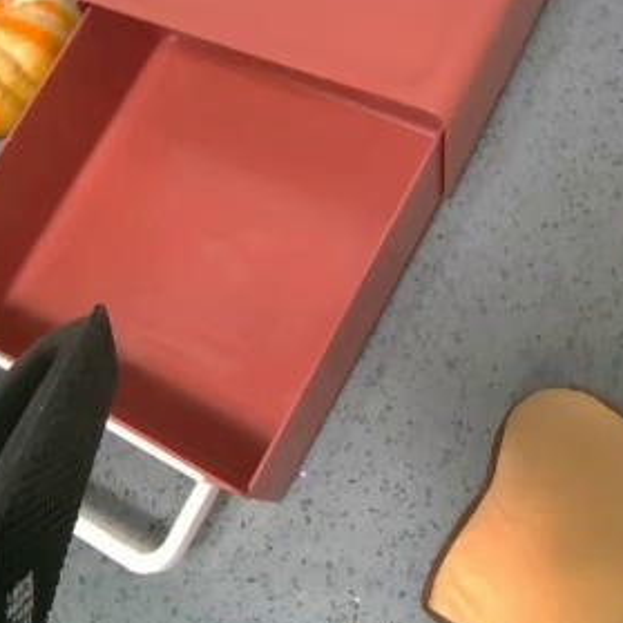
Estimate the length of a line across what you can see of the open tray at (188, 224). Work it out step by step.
Physical size ≈ 20.5 cm
Opposite edges: (36, 96), (394, 292)
Size in pixels = √((394 − 36)² + (292 − 96)²) = 408 px
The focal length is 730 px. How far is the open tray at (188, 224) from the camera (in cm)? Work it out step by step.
Depth = focal length × physical size ÷ size in pixels = 730 × 20.5 ÷ 408 = 36.7 cm
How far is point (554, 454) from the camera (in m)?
0.311
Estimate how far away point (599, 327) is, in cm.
34.4
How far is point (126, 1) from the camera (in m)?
0.342
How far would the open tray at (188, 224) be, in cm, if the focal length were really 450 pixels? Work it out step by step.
Depth = focal length × physical size ÷ size in pixels = 450 × 20.5 ÷ 408 = 22.6 cm
